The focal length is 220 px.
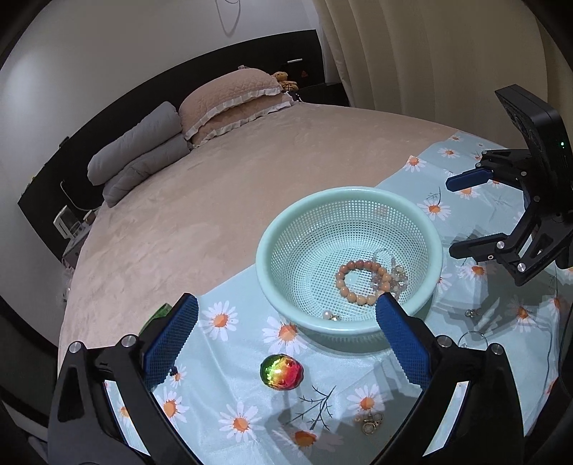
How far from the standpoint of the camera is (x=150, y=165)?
1.008 metres

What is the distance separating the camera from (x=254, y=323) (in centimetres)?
26.8

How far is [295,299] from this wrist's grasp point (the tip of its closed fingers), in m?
0.153

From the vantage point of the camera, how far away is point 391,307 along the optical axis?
0.306 feet

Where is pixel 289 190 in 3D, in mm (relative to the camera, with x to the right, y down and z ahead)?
(8, -93, 475)

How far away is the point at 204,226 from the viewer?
18.26 inches

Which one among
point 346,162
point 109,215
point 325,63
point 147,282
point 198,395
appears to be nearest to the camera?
point 198,395

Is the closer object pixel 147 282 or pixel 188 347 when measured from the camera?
pixel 188 347

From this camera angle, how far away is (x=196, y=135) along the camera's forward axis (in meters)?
1.125

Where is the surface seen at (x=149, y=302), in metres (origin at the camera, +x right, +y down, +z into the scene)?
(-0.260, 0.132, 0.347)

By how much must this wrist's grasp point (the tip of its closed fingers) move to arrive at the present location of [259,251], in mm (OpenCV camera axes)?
(-31, -13, 124)

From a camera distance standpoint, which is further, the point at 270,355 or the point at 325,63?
the point at 325,63

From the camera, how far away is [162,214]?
1.959ft

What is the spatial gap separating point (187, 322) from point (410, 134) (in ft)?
2.342

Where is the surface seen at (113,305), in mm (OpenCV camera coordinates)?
(-398, 168, 373)

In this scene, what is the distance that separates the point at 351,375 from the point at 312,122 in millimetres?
867

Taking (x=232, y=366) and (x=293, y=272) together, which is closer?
(x=232, y=366)

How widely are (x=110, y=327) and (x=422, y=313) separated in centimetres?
56.1

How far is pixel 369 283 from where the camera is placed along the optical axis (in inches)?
10.57

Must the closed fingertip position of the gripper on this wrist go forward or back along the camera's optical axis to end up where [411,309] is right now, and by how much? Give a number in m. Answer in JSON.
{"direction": "forward", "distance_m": 0.026}

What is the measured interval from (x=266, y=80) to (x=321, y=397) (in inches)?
57.04

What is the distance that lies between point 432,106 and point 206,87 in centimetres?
136.8

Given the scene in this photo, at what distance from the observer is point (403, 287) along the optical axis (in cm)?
24.2

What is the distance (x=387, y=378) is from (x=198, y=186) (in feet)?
2.243

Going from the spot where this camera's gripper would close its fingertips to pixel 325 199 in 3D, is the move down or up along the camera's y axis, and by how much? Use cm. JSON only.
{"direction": "up", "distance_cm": 8.2}

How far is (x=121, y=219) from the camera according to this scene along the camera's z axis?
72.4 cm

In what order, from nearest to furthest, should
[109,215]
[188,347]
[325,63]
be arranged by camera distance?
1. [188,347]
2. [109,215]
3. [325,63]
